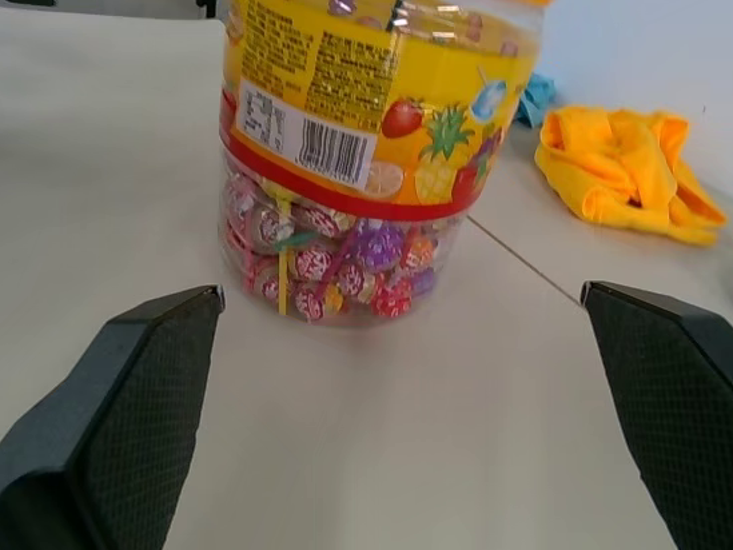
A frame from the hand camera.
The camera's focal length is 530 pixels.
Operator: For this image, determine the depth of point [431, 172].
Robot: 22.7 centimetres
Operator: How far is the jar at pixel [365, 152] from me, looking through this camera?
Robot: 21.7 centimetres
Operator: Judging from the image, how far is point [307, 94] from the jar at pixel [365, 152]?
Robot: 3.2 centimetres
Operator: Of point [713, 208] and point [269, 309], which is a longer way from the camera?
Robot: Point [713, 208]
Operator: Could you figure out which of point [307, 94] and point [270, 246] is farther away?
Robot: Point [270, 246]
